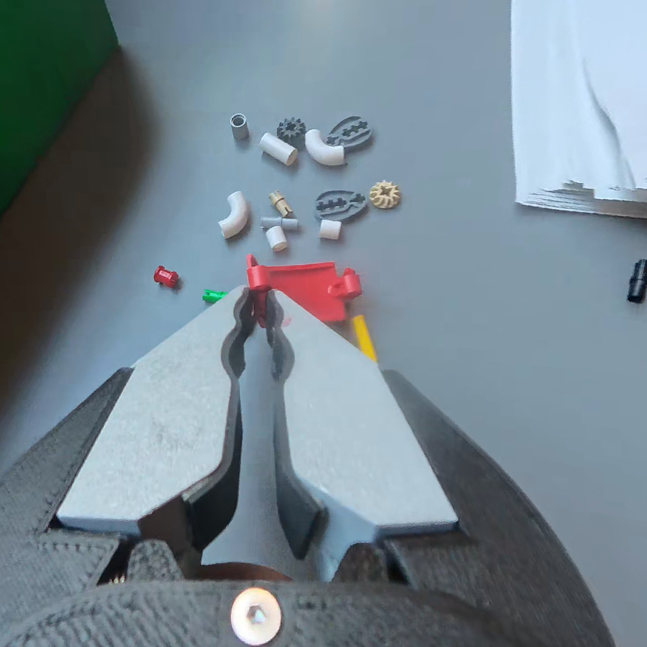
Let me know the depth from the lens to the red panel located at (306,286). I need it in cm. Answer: 15.8
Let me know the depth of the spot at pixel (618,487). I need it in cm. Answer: 15.8
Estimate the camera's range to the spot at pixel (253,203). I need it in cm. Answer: 18.2
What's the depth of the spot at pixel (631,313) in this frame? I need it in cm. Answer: 17.6
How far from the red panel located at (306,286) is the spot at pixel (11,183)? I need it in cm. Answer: 14.5
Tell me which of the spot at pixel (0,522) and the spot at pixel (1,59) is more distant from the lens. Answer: spot at pixel (1,59)
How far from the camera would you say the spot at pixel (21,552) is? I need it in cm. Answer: 5.3
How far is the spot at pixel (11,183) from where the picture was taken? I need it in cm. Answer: 17.0
